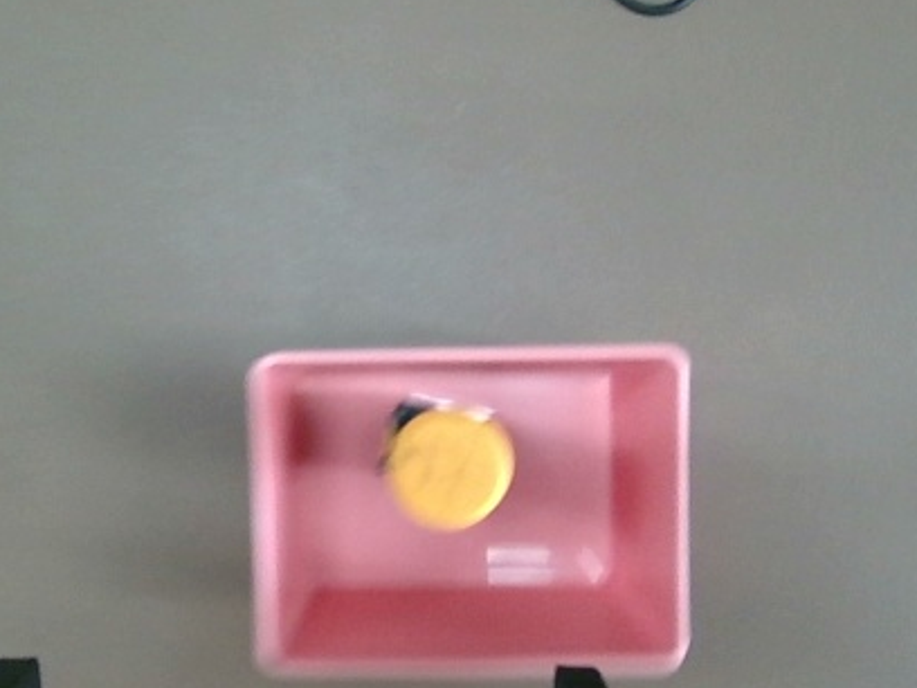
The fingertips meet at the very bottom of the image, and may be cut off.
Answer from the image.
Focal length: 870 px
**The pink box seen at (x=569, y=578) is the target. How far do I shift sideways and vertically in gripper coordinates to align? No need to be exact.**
10 centimeters to the right and 5 centimeters down

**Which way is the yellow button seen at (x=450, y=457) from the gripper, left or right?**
right

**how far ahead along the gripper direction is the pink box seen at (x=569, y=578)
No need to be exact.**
19 centimeters

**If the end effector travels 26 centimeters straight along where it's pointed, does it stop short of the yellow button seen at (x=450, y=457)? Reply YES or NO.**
NO

